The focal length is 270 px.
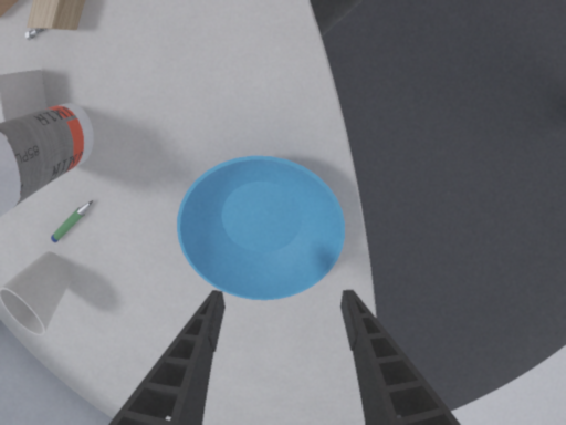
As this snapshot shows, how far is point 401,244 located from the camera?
1.26 metres

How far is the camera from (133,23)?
0.16 metres

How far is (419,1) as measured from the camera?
751 mm

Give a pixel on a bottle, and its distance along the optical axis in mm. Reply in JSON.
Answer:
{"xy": [41, 151], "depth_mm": 135}

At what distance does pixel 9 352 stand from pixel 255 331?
0.66 m

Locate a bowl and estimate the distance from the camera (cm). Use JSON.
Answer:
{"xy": [260, 227], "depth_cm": 24.0}

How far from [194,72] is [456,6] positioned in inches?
47.75

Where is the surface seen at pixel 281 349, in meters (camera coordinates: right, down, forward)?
(-0.002, 0.181, 0.332)

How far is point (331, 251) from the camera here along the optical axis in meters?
0.22

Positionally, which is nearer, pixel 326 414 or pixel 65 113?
pixel 65 113

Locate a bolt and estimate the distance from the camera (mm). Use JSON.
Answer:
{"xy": [33, 33], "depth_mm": 139}

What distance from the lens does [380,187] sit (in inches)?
44.07

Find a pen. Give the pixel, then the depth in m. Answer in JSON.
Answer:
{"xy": [70, 221], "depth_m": 0.226}

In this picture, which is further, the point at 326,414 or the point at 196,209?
the point at 326,414

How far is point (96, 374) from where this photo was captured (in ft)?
1.32

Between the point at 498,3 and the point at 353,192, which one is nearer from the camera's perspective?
the point at 353,192

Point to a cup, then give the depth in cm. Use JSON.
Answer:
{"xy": [37, 292], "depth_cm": 20.3}

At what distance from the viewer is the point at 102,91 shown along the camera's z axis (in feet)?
0.59

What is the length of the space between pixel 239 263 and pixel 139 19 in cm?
23.0

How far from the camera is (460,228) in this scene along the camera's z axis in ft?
4.04

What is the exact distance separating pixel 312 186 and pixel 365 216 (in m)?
1.04

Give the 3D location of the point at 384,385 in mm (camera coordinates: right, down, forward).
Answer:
(37, 63, 81)
